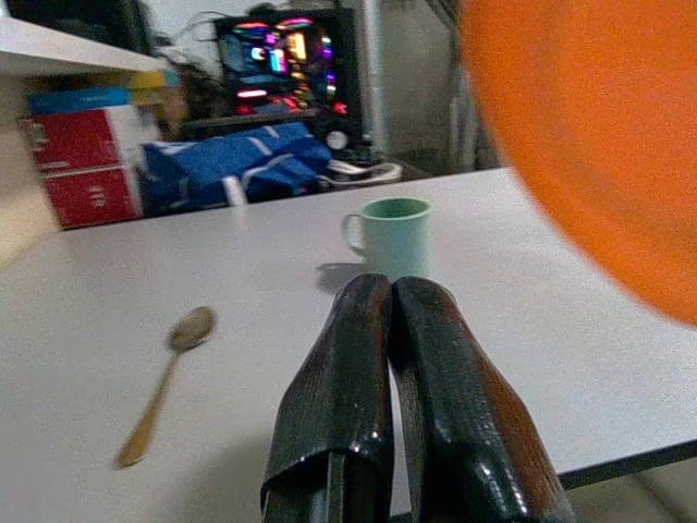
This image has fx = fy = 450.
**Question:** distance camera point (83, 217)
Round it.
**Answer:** approx. 0.85 meters

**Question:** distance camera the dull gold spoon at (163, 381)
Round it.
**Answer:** approx. 0.37 meters

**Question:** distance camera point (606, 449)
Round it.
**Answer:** approx. 0.27 meters

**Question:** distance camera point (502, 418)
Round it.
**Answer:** approx. 0.06 meters

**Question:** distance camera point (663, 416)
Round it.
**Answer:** approx. 0.29 meters

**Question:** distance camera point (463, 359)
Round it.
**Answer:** approx. 0.07 meters

